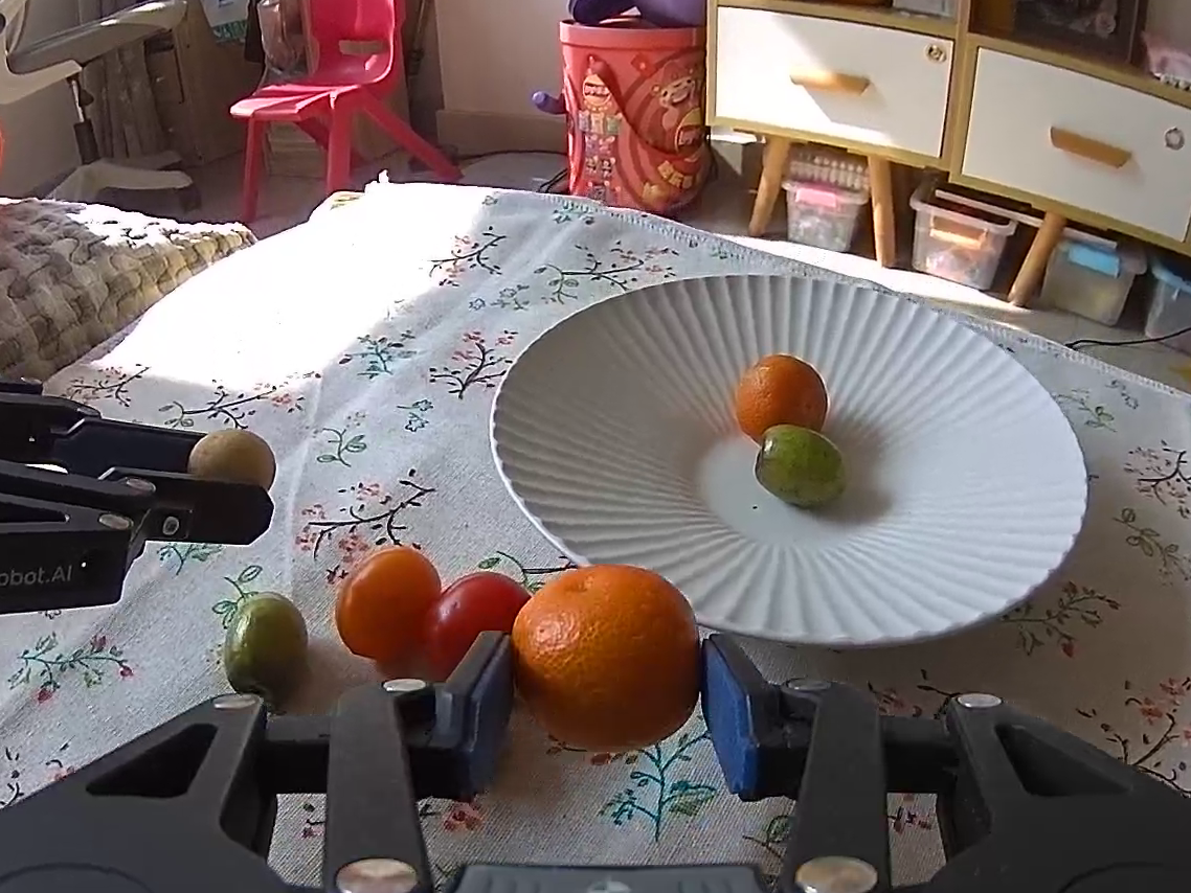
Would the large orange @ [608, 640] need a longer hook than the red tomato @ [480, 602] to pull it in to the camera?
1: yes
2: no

2

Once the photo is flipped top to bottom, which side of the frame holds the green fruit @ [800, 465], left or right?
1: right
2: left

1

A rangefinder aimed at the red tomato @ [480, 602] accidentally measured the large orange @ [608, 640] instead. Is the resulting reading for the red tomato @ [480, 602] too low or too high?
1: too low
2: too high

1

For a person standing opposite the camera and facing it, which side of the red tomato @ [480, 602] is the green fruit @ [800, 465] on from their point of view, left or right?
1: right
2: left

2

